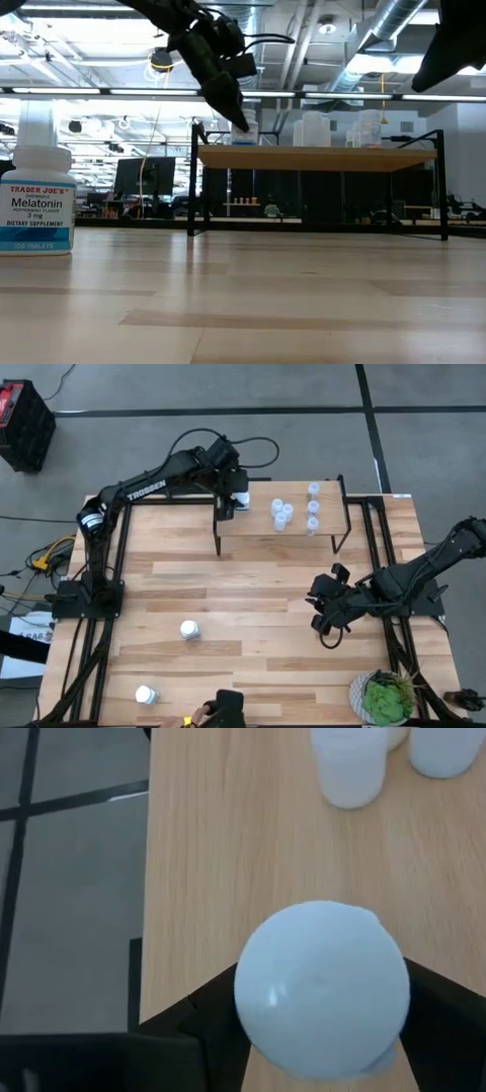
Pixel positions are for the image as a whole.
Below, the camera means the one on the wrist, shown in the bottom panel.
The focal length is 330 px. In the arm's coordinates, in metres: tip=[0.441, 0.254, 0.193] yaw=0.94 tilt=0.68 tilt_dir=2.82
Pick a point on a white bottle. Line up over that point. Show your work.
White bottle: at (320, 988)
Going straight down, the gripper lands at: (320, 970)
Offset right in the picture ≈ 0.006 m
Offset up in the picture ≈ -0.008 m
Picture right, in the arm's axes = (cos(yaw), sin(yaw)) = (cos(0.94), sin(0.94)) = (0.590, 0.808)
Picture up, in the arm's axes = (-sin(yaw), cos(yaw)) = (-0.808, 0.590)
Move = offset right × picture right + offset up × picture up = 0.006 × (0.590, 0.808) + (-0.008) × (-0.808, 0.590) = (0.010, 0.000) m
Target = tip + move = (0.441, 0.254) + (0.010, 0.000) = (0.451, 0.254) m
Distance to move = √(0.010² + 0.000²) = 0.010 m
Lined up to begin with (within 0.02 m)? 0.010 < 0.02, so yes
